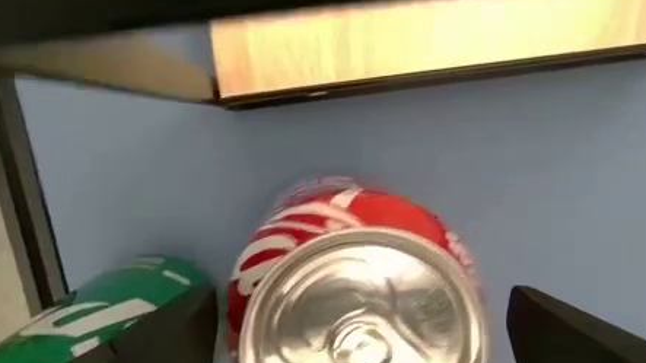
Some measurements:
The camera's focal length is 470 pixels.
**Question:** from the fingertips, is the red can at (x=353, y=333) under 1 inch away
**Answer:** Yes

